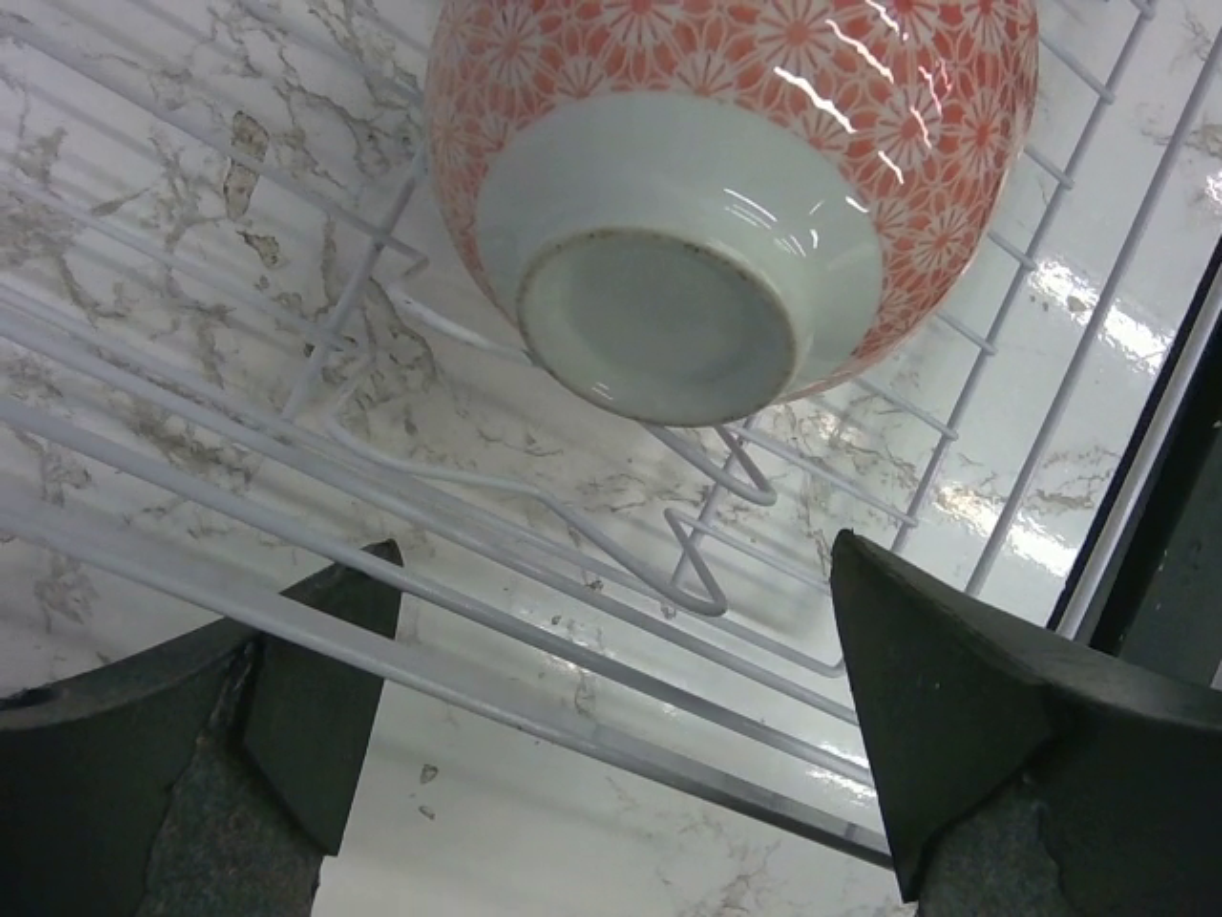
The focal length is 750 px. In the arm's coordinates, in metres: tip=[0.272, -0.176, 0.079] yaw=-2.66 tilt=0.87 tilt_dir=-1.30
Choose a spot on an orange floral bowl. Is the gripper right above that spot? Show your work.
Orange floral bowl: pixel (715, 201)
Going straight down, the gripper lands at: (559, 516)
Error right in the image ~ 0.005 m
Error up in the image ~ 0.056 m
Image right, in the arm's axes = (cos(yaw), sin(yaw)) = (cos(-2.66), sin(-2.66)) = (-0.886, -0.463)
Image up, in the arm's axes = (-sin(yaw), cos(yaw)) = (0.463, -0.886)
Move = error right * image right + error up * image up = 0.005 * (-0.886, -0.463) + 0.056 * (0.463, -0.886) = (0.021, -0.052) m
Goal = tip + move = (0.272, -0.176) + (0.021, -0.052) = (0.293, -0.228) m
Distance to move = sqrt(0.021**2 + (-0.052)**2) = 0.056 m
Lined up (within 0.02 m)? 0.056 >= 0.02, so no
